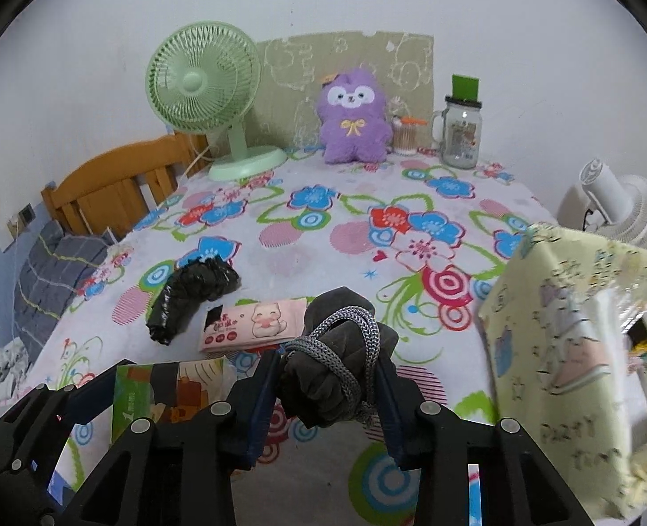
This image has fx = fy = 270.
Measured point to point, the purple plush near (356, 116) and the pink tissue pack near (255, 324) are 42.2 centimeters apart.
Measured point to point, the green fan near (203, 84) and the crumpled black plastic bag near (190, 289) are 34.4 centimeters apart.
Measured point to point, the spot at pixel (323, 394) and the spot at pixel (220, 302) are 17.6 centimeters apart.
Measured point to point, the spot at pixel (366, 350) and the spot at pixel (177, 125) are 50.5 centimeters apart.
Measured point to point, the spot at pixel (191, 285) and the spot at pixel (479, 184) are 45.5 centimeters apart.
